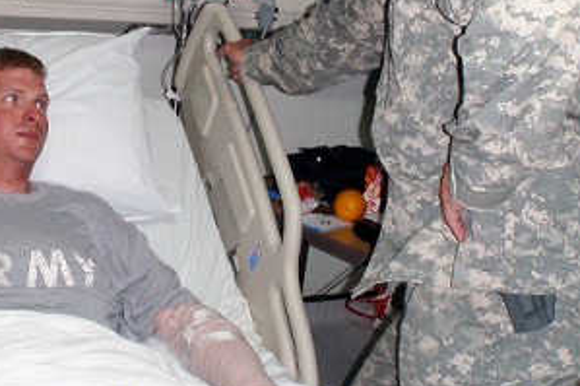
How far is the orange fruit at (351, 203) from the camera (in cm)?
305.5
